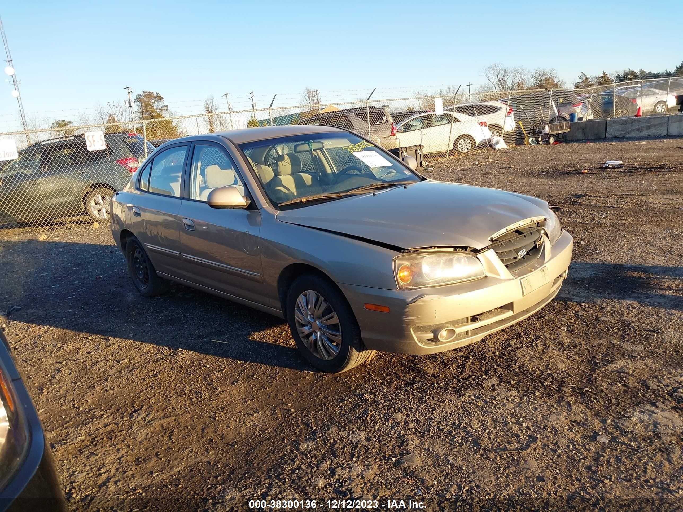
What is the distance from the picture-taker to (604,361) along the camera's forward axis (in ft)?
12.0

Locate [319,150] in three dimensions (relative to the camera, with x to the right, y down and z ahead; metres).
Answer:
(-0.19, -0.91, 4.89)

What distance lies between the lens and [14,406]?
1985mm

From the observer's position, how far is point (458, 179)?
13.2 meters

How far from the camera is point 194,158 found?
200 inches

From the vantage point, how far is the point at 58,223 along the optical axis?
11797 mm

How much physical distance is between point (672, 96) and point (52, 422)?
89.9ft

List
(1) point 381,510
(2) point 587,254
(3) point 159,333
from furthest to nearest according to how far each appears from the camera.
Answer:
(2) point 587,254, (3) point 159,333, (1) point 381,510

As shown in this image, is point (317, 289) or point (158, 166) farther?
point (158, 166)

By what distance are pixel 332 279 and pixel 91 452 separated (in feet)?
5.61

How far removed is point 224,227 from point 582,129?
19667 mm

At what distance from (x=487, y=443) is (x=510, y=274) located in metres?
1.08

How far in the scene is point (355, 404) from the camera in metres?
3.47

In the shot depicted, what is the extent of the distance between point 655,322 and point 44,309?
580cm

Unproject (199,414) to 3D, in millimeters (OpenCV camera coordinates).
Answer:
(-882, 987, 3543)

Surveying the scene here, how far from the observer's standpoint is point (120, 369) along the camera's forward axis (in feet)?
14.3

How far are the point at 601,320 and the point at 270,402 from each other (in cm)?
258

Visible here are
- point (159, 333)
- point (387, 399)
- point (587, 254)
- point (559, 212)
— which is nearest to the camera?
point (387, 399)

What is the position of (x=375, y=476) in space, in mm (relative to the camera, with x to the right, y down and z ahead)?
(162, 1070, 2758)

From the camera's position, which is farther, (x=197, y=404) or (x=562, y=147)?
(x=562, y=147)

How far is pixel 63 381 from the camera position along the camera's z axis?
424cm

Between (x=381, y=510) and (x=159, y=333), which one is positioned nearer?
(x=381, y=510)

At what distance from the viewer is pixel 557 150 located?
17.9m
